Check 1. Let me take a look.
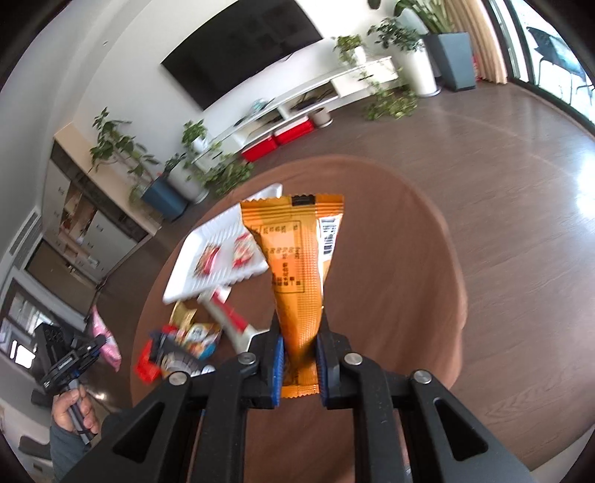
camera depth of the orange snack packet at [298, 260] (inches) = 3.4
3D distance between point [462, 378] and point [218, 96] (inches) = 101.2
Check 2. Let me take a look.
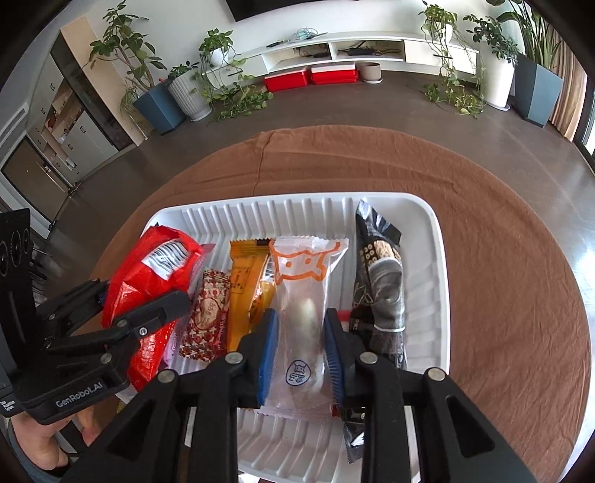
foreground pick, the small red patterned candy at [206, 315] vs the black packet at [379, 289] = black packet
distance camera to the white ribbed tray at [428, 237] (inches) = 5.4
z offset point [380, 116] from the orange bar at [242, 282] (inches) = 36.5
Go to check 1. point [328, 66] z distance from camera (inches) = 61.5
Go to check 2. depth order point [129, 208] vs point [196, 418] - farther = point [129, 208]
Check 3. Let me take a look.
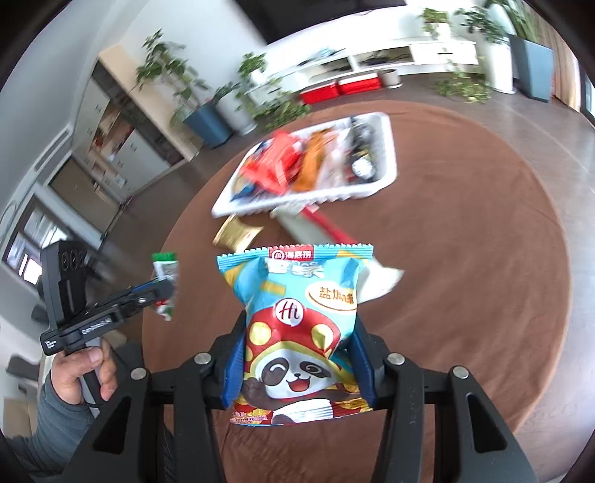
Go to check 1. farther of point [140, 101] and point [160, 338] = point [140, 101]
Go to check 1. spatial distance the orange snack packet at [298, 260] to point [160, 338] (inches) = 9.6
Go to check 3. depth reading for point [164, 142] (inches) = 101.3
